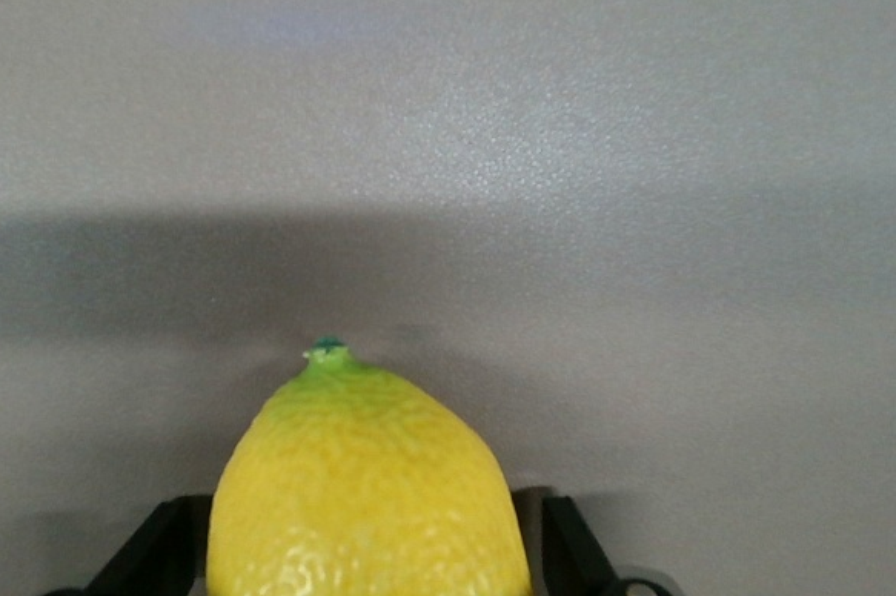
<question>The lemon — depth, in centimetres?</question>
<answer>9.3 centimeters.</answer>
